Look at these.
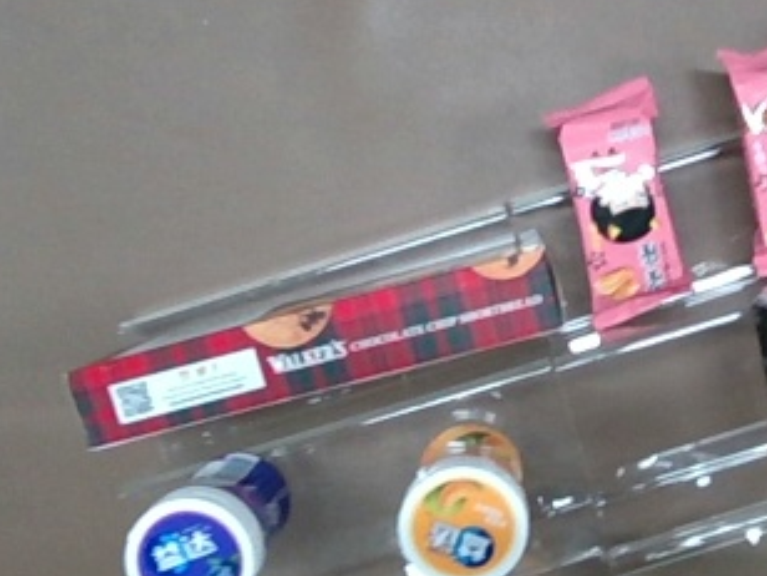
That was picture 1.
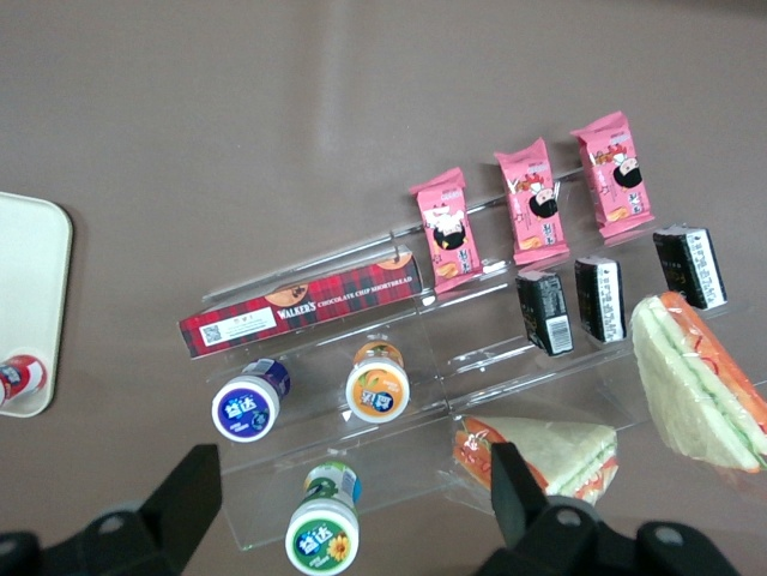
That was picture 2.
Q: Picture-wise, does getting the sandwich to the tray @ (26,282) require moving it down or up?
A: Up.
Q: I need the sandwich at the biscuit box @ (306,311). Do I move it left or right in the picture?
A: Left.
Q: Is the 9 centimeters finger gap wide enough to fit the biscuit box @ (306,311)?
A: Yes.
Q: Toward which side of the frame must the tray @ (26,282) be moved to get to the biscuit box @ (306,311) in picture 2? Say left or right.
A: Right.
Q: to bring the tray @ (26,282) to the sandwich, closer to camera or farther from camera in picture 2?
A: Closer.
